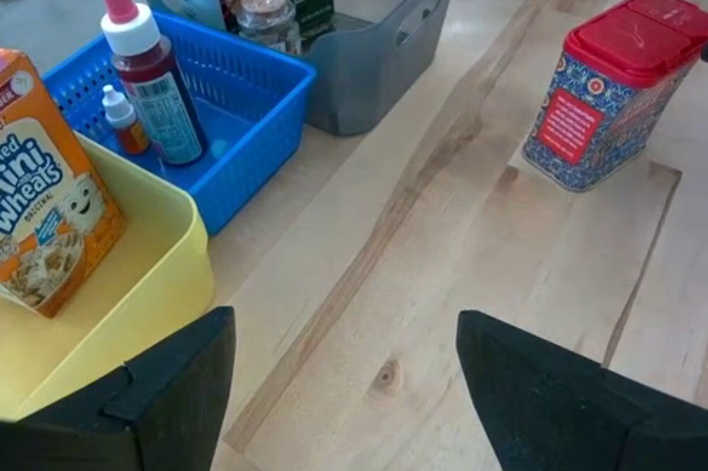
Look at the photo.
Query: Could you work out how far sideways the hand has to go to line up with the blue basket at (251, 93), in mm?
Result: It comes to 46 millimetres to the left.
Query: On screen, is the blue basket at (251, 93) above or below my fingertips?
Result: In the image, the blue basket at (251, 93) is above the fingertips.
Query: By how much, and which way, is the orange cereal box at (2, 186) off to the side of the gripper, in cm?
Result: About 14 centimetres to the left, I think.
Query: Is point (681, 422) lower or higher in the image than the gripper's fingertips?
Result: In the image, point (681, 422) appears lower than the gripper's fingertips.
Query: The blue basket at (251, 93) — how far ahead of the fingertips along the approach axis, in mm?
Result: That'd be 223 millimetres.
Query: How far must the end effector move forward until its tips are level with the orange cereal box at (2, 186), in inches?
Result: About 4 inches.
